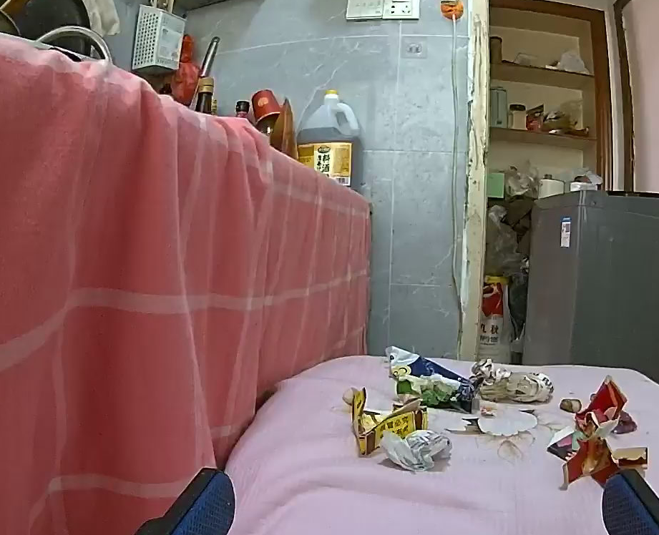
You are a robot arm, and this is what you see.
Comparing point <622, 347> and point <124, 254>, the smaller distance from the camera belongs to point <124, 254>.
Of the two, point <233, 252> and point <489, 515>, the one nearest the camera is point <489, 515>.
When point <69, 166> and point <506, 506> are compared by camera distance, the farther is point <506, 506>.
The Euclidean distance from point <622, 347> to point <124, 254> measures 146 centimetres.
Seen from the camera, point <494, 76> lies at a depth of 214 centimetres.
